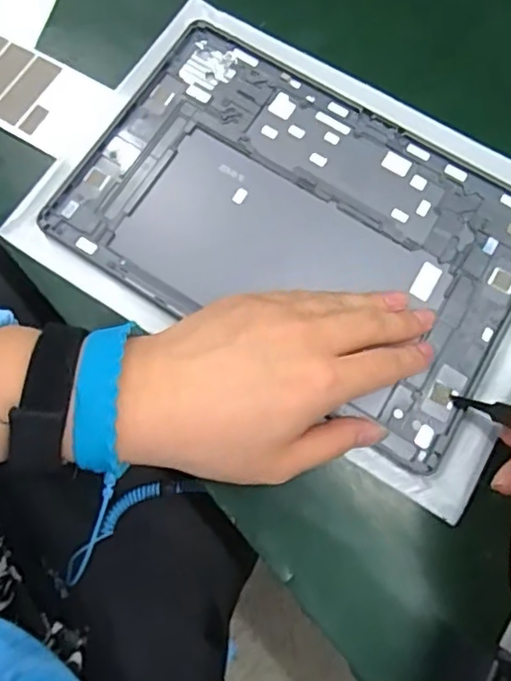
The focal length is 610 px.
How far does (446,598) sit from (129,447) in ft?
0.564

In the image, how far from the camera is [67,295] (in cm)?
34.4

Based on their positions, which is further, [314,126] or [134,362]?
[314,126]

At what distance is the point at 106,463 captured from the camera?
0.271 meters

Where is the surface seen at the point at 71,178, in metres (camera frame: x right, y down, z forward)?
(-0.109, -0.100, 0.347)

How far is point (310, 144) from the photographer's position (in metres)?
0.351

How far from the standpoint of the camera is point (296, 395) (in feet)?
0.880

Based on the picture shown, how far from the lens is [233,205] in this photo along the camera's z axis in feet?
1.142

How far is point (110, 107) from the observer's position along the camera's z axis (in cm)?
35.5

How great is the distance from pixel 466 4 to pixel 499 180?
0.398ft

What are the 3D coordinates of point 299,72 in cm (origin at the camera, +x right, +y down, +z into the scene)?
(2.8, -17.3, 35.6)

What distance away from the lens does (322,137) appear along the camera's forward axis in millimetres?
352

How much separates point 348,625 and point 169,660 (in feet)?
0.554

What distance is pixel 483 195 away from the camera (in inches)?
13.52

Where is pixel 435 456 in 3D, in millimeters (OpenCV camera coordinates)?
(91, 52, 324)

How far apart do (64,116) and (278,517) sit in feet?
0.861

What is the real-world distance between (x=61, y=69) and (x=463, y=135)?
0.257m

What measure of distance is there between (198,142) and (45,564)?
0.283 meters

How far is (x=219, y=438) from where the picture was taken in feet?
0.892
